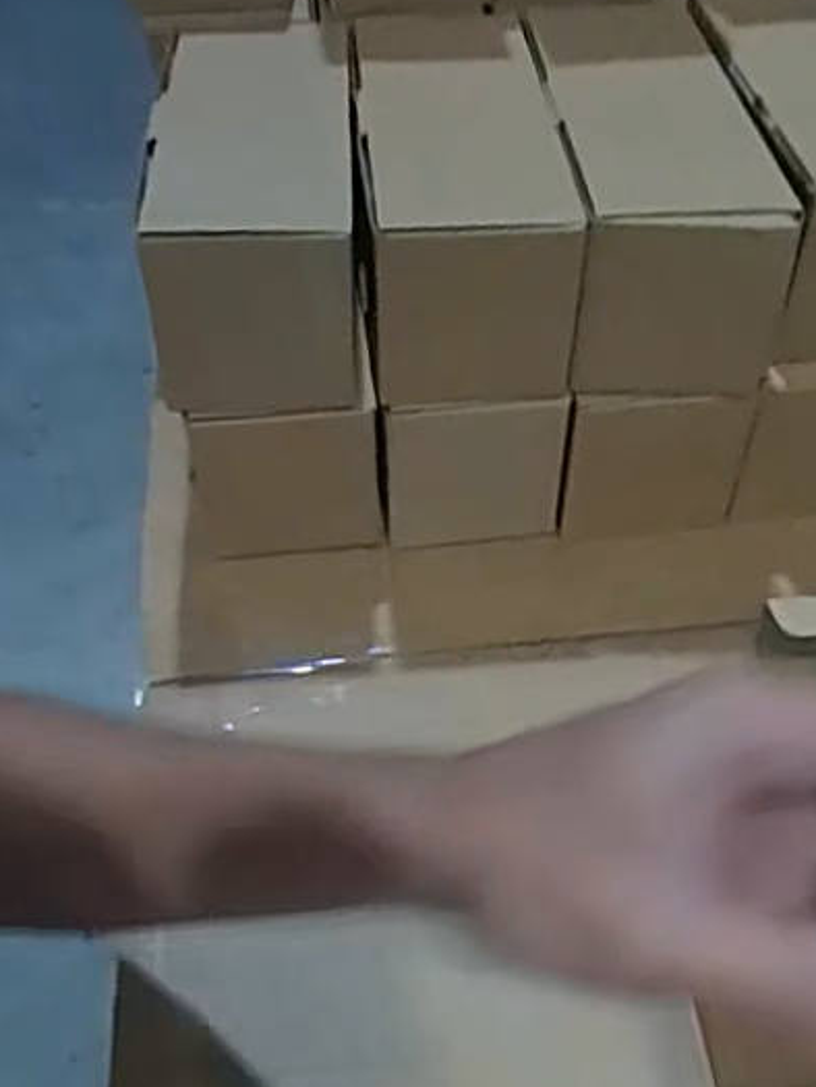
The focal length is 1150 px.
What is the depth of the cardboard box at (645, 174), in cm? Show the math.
Opposite edges: (650, 1), (698, 396)
Actual span ~ 21.1 cm
Span in the image = sqrt((698 - 650)**2 + (396 - 1)**2) = 398 px
Distance = focal length * actual span / span in the image = 1150 * 21.1 / 398 = 61.0 cm
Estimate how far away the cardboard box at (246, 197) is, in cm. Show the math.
Opposite edges: (239, 34), (251, 417)
Actual span ~ 19.0 cm
Span in the image = sqrt((251 - 239)**2 + (417 - 34)**2) = 383 px
Distance = focal length * actual span / span in the image = 1150 * 19.0 / 383 = 57.0 cm
